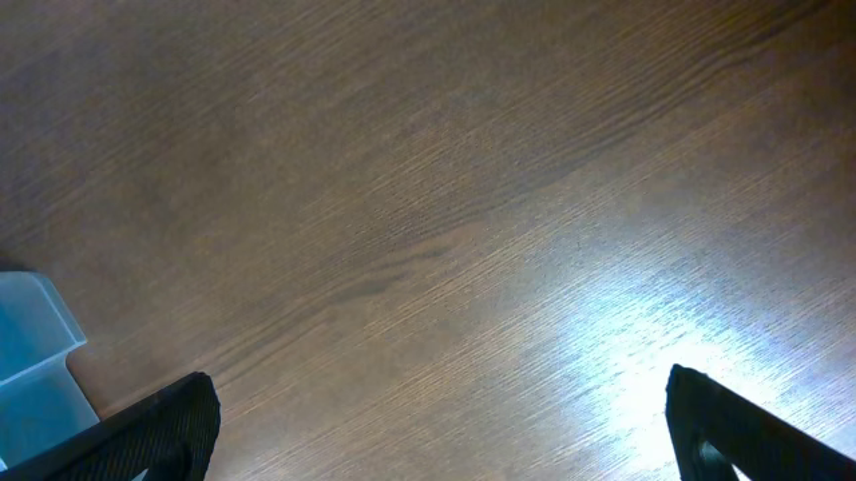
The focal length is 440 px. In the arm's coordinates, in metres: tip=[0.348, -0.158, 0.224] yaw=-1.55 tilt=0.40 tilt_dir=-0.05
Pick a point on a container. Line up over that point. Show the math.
Container: pixel (46, 409)
Going straight down, the gripper lands at: (416, 275)
Error right in the image ≈ -0.258 m
Error up in the image ≈ -0.094 m
Image right, in the arm's axes = (cos(yaw), sin(yaw)) = (cos(-1.55), sin(-1.55)) = (0.021, -1.000)
Image up, in the arm's axes = (-sin(yaw), cos(yaw)) = (1.000, 0.021)
Move = error right × image right + error up × image up = -0.258 × (0.021, -1.000) + (-0.094) × (1.000, 0.021) = (-0.099, 0.256) m
Goal = tip + move = (0.348, -0.158) + (-0.099, 0.256) = (0.249, 0.098) m
Distance to move = √((-0.099)² + 0.256²) = 0.274 m
Lined up before the move (within 0.02 m)? 0.274 ≥ 0.02, so no
